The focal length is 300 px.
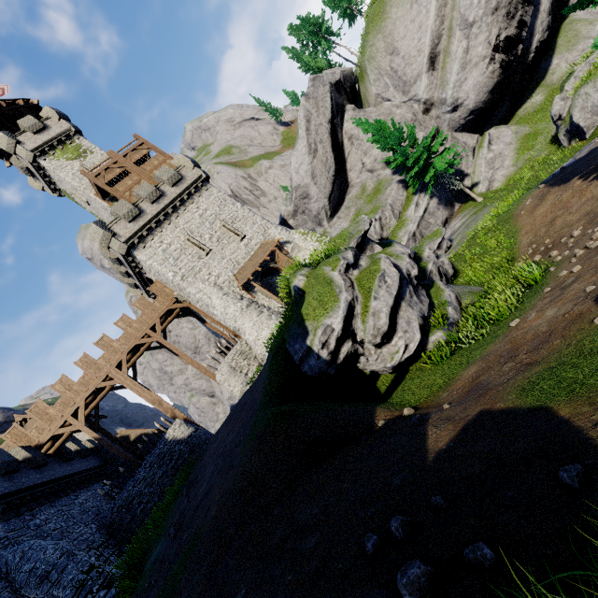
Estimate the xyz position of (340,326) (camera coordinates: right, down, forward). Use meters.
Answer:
(1.39, 0.92, 9.98)

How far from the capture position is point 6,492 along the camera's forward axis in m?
15.5

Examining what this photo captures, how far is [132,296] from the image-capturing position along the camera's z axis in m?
61.1

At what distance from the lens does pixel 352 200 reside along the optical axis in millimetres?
35188

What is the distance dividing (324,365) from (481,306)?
7.19 metres

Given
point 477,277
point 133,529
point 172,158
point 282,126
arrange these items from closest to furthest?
point 477,277 → point 133,529 → point 172,158 → point 282,126

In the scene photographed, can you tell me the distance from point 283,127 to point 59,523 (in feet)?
217

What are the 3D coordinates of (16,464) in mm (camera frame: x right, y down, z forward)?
(-16824, 9872, 17797)

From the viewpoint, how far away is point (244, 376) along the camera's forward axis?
2467cm

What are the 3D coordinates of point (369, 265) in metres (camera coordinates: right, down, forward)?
(2.82, -1.33, 11.97)

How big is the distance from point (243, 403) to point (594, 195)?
1879 cm

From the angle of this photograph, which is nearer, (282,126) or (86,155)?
(86,155)

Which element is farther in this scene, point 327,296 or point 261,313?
point 261,313

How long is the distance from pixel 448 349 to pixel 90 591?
1718 cm

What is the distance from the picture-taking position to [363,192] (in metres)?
34.1

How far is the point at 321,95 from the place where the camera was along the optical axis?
32781mm

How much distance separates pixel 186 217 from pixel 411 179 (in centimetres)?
2142

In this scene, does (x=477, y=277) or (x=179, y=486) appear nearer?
(x=477, y=277)

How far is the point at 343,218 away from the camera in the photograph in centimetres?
3450

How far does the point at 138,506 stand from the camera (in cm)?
2003

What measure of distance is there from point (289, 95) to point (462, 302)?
52782 mm

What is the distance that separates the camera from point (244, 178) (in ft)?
184

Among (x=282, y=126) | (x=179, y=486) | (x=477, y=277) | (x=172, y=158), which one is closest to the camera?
(x=477, y=277)
